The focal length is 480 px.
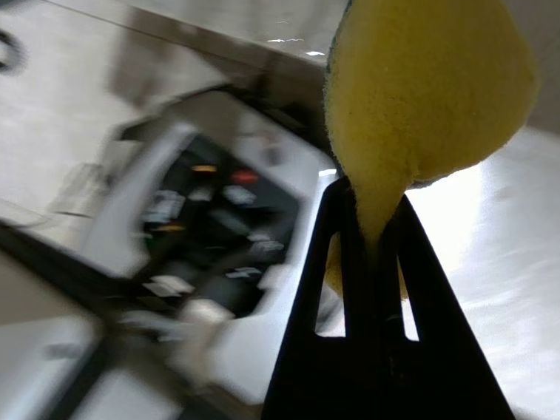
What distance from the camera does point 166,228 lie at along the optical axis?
39.55 inches

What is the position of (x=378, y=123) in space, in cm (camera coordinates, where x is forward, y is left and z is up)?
(10.1, -2.1, 1.9)

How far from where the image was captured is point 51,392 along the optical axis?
0.341 metres

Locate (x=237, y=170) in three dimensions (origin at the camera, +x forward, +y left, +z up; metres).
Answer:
(0.939, 0.080, 0.078)

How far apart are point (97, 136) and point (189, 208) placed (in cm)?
37.2

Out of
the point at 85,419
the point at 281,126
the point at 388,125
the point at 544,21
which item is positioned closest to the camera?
the point at 388,125

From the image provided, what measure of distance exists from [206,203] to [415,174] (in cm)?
89.5

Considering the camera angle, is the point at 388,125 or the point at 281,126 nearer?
the point at 388,125

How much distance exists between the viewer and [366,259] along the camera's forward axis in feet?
0.325

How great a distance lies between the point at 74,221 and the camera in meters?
1.286

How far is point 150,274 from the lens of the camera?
0.922 m

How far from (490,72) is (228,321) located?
97.5cm

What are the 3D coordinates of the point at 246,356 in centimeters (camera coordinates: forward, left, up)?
(103.7, 7.1, -31.5)

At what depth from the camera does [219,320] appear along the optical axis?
1.054 m

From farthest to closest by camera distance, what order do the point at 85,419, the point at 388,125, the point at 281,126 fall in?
the point at 281,126
the point at 85,419
the point at 388,125

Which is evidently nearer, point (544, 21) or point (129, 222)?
point (544, 21)

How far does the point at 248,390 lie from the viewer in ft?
3.489

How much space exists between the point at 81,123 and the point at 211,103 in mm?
462

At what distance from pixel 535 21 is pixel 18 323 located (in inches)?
13.17

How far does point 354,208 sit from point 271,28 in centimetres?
14.3

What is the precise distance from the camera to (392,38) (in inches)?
4.01

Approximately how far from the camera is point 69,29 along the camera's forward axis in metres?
1.159
